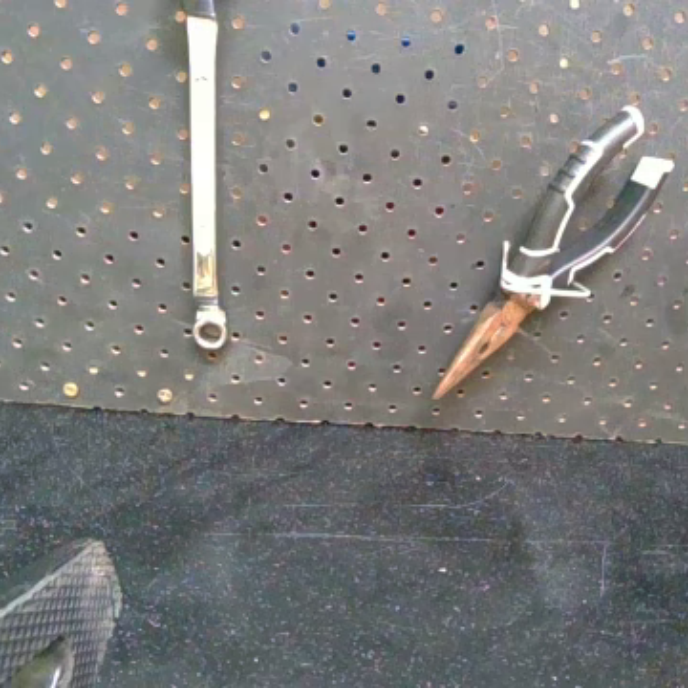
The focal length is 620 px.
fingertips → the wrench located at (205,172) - 0.262 metres
